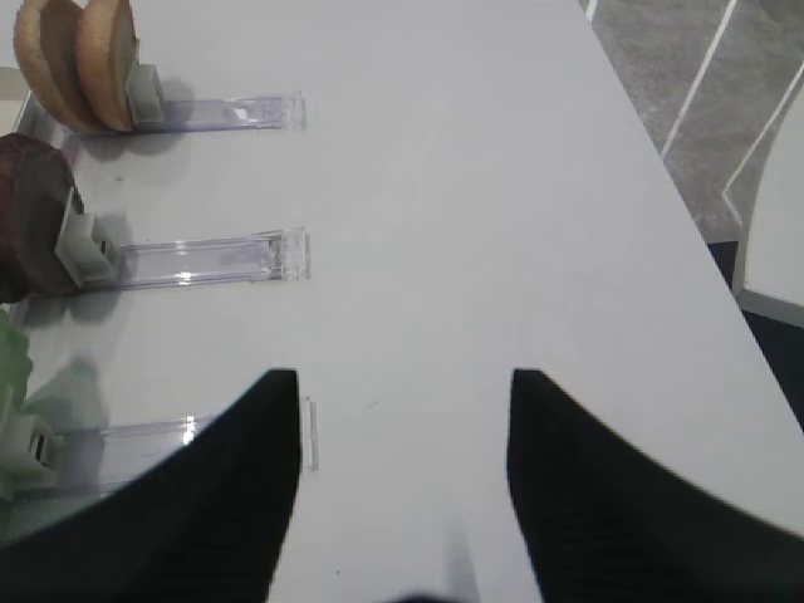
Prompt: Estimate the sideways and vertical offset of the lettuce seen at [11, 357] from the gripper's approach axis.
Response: left: 7.6 in, then down: 3.1 in

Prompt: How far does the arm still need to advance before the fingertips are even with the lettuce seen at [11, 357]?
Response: 6.6 in

